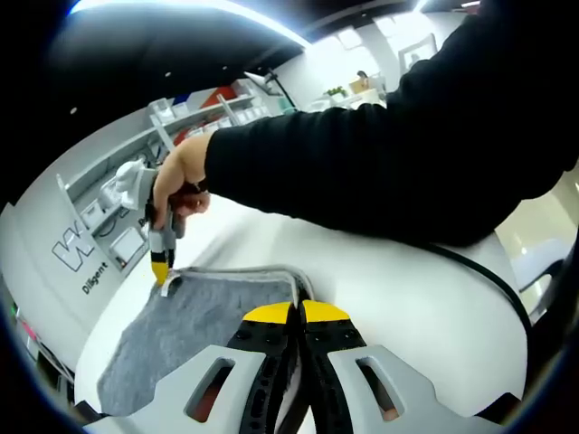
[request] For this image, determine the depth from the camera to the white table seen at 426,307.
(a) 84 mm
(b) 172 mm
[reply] a
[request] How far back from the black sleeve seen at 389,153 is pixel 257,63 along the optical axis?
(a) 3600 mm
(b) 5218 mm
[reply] a
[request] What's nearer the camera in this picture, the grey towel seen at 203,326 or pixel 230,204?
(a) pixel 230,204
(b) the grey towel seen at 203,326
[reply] b
